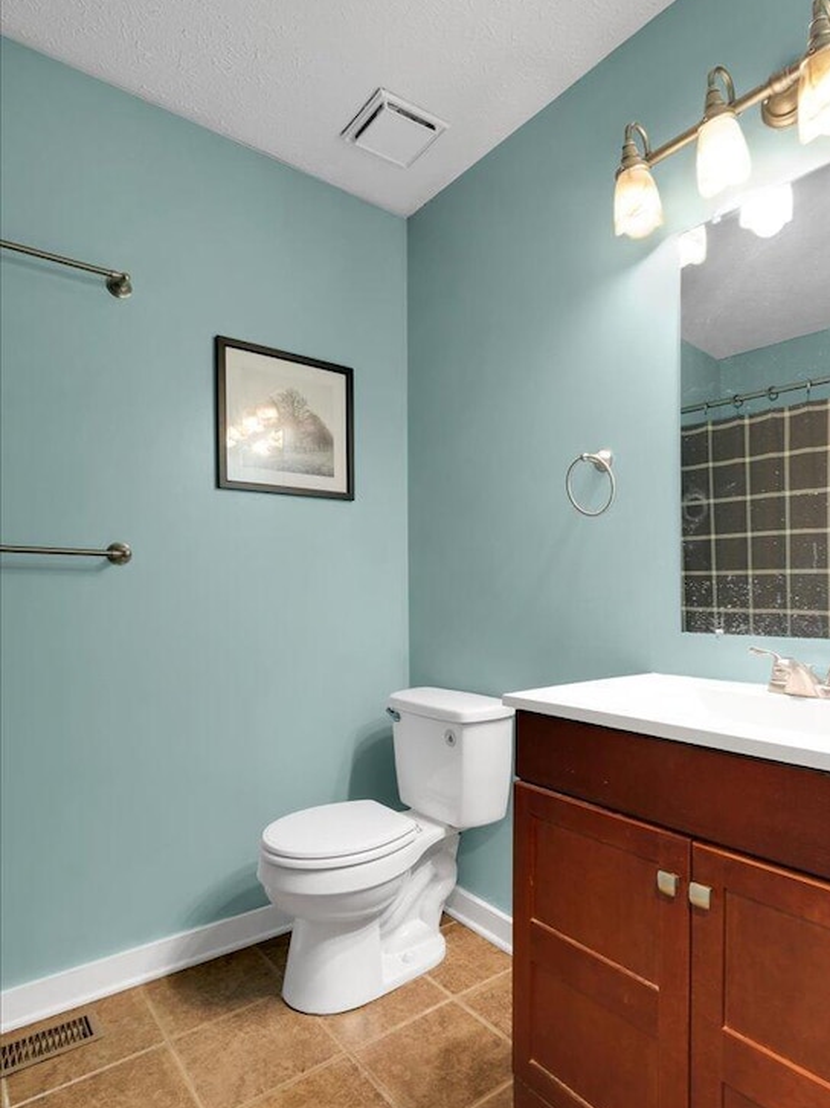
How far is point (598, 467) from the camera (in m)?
1.702
